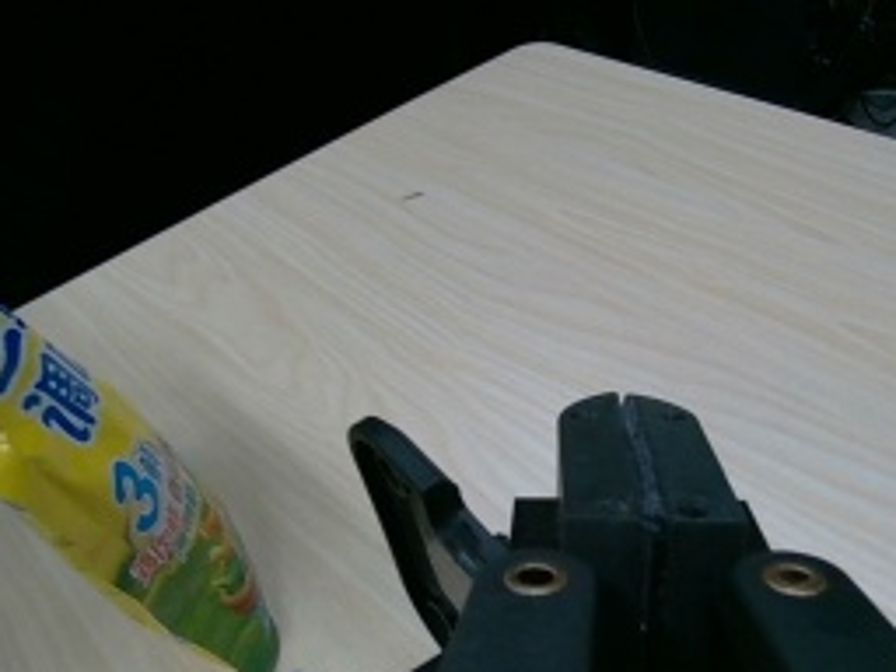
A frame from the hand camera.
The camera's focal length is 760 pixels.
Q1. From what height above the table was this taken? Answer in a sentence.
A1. The lens's height over the table is 250 mm.

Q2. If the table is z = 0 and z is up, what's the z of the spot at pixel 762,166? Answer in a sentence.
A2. The spot at pixel 762,166 is 0 mm above the table.

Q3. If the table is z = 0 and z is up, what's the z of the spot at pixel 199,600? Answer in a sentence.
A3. Relative to the table, the height of the spot at pixel 199,600 is 45 mm.

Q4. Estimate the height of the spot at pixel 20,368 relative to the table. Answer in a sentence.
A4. The spot at pixel 20,368 is 135 mm above the table.

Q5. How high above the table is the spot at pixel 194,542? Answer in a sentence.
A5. Relative to the table, the height of the spot at pixel 194,542 is 61 mm.

